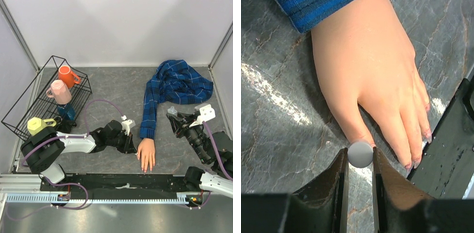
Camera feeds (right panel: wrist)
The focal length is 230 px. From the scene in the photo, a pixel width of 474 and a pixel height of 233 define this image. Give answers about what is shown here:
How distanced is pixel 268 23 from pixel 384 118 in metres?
0.100

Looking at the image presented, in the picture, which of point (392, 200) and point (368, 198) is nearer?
point (392, 200)

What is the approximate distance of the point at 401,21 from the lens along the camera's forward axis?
0.692 ft

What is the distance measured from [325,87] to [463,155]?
22.9cm

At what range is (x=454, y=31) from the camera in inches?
10.40

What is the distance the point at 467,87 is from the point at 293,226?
0.982 feet

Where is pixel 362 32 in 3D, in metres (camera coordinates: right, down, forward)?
(0.003, -0.051, 0.139)

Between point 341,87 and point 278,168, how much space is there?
69 mm

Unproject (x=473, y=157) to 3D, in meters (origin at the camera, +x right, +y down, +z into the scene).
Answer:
(0.162, 0.058, 0.311)

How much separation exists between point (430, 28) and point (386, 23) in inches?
4.28

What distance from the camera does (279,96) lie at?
150 millimetres

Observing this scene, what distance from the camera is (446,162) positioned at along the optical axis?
275 millimetres

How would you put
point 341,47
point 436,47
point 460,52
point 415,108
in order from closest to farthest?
point 341,47, point 415,108, point 436,47, point 460,52

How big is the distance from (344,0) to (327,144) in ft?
0.326

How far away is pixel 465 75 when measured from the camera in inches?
11.37

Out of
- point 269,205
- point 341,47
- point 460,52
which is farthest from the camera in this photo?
point 460,52

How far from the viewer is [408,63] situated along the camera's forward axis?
0.554 ft

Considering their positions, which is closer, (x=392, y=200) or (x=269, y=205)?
(x=269, y=205)

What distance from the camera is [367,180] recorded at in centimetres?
20.2

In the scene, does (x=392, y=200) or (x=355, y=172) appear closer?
(x=392, y=200)

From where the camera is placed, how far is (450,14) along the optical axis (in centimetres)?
25.7

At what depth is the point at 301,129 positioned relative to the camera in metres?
0.161

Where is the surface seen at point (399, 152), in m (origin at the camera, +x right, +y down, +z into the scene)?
(0.037, 0.032, 0.199)
